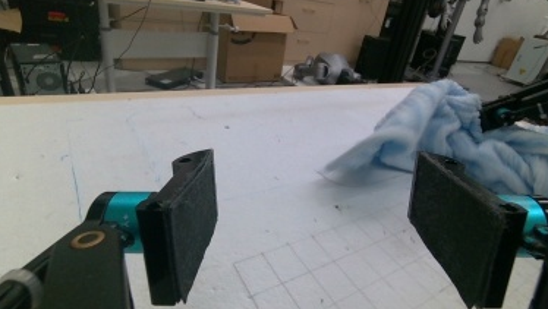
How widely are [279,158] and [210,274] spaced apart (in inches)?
5.74

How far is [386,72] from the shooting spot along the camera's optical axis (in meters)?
1.562

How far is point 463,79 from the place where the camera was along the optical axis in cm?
357.2

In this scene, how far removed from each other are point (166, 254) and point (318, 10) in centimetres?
309.5

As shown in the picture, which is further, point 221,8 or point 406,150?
point 221,8

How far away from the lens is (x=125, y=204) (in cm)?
7.8

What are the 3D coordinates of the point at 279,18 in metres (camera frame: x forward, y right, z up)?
(2.411, 0.041, 1.032)

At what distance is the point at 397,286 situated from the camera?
0.191m

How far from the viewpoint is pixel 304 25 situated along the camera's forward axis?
2.845 m

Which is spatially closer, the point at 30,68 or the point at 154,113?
the point at 154,113

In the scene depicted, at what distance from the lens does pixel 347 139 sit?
1.207ft

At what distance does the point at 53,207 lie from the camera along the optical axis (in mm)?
207

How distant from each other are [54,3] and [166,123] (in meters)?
2.397

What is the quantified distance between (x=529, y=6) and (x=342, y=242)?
520.6 centimetres

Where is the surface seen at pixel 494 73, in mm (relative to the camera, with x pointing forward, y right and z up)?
(4051, 2885, 1054)

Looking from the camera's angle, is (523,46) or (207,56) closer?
(207,56)

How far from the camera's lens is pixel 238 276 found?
0.181m
